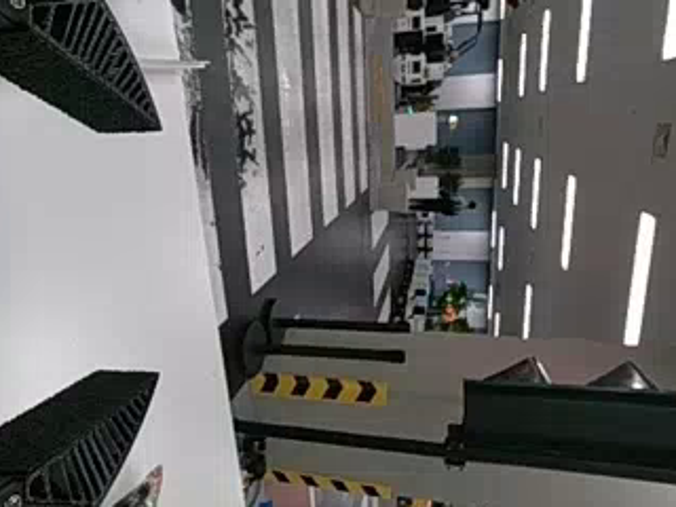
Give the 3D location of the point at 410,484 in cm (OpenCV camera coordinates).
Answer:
(41.1, 131.6, 261.0)

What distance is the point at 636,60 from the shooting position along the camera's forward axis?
4077mm

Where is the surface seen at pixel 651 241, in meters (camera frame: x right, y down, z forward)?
(2.500, -0.094, 3.709)

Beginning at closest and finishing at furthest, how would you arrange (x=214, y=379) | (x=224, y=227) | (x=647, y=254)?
1. (x=214, y=379)
2. (x=224, y=227)
3. (x=647, y=254)

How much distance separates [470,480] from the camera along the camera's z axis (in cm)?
252.4

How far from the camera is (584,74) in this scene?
219.27 inches

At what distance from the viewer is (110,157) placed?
1.577 feet

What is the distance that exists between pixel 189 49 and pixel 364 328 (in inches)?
71.66

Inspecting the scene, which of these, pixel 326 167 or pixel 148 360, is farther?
pixel 326 167

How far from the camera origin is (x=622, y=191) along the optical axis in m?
4.342

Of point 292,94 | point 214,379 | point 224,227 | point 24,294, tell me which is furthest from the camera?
point 292,94

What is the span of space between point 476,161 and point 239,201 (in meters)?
12.804

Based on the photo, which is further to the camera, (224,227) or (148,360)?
(224,227)

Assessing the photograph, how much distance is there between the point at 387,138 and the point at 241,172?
16.842 feet

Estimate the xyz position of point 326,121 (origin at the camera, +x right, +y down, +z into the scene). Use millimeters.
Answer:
(-112, -1221, 4223)

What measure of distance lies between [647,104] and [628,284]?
154.5cm

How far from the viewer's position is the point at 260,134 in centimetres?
277.3

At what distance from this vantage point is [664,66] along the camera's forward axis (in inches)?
139.58

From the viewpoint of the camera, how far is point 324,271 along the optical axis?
427.9 cm

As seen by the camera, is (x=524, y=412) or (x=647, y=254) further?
(x=647, y=254)

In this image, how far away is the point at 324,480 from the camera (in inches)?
107.42

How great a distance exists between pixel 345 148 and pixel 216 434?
4.562 meters

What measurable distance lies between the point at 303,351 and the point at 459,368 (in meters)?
0.933
